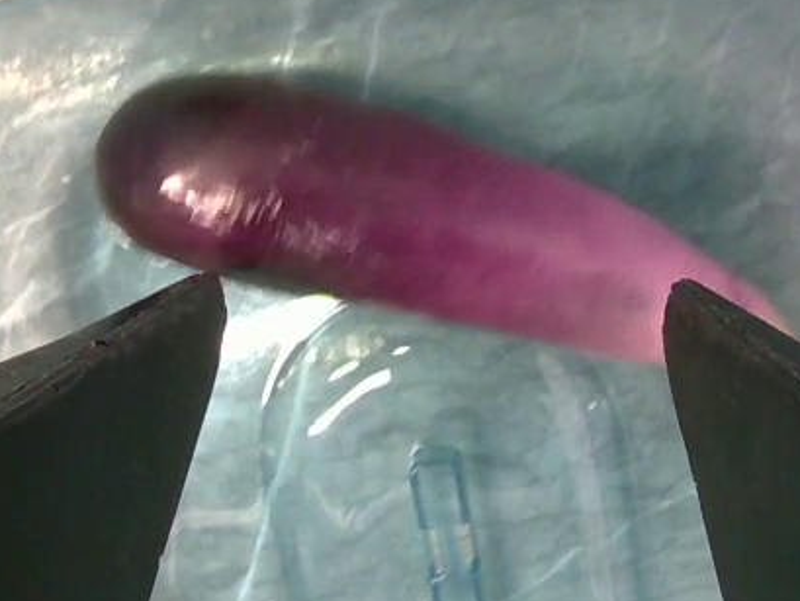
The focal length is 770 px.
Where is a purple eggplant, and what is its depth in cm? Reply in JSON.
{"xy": [229, 175], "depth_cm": 15.0}
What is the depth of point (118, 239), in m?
0.20
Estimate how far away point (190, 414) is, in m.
0.14
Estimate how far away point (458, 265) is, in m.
0.16
